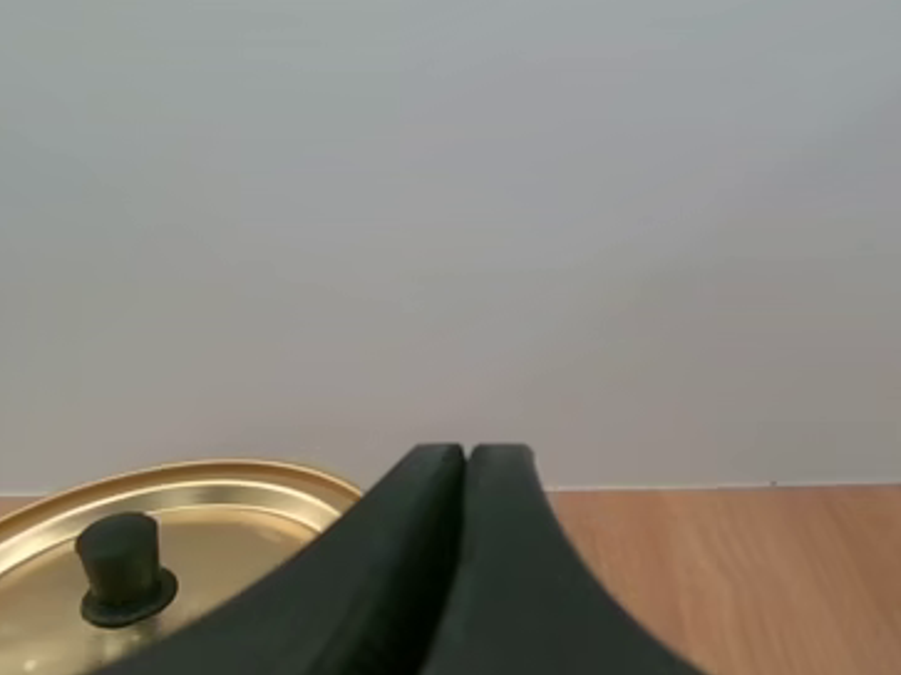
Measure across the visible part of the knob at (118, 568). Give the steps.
Physical span ≈ 3.3 cm
Edge pixels: (102, 520), (138, 623)
Apparent span = √((138 - 102)² + (623 - 520)²) = 109 px
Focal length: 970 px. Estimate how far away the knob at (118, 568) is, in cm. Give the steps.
Distance = focal length × physical span / apparent span = 970 × 3.3 / 109 = 29.4 cm
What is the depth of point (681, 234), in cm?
47.9
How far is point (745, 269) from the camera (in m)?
0.486
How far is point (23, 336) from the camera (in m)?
0.481
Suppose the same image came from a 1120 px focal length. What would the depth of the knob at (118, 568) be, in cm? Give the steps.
Distance = focal length × physical span / apparent span = 1120 × 3.3 / 109 = 33.9 cm
